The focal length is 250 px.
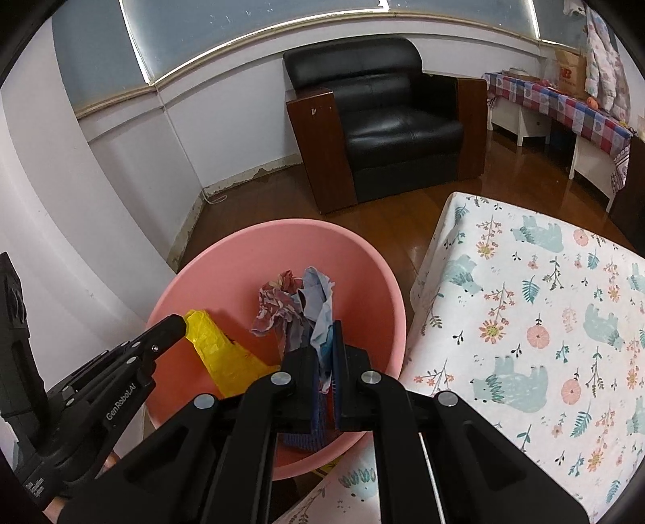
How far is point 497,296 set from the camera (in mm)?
168

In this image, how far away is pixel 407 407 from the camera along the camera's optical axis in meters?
0.062

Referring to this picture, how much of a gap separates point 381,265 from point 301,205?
3.771 ft

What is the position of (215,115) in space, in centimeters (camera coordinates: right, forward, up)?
(-71.6, 130.3, 99.3)

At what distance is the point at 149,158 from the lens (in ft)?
3.454

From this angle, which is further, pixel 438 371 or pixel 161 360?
pixel 161 360

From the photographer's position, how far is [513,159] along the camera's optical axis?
45.88 inches

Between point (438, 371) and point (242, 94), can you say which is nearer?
point (438, 371)

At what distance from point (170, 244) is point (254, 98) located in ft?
3.402

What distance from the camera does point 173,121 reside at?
1.248 metres

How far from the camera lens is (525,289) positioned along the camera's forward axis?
162 mm

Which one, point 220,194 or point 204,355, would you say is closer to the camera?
point 204,355

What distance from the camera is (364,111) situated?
1.090 metres

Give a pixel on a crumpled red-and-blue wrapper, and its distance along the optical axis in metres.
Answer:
(298, 306), 0.126 metres

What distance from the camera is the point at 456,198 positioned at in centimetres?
24.1

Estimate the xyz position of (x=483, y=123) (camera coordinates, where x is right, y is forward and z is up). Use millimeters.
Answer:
(741, 834, 658)

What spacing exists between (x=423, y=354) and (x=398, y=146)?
95.0cm

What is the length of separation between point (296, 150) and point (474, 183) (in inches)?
46.43
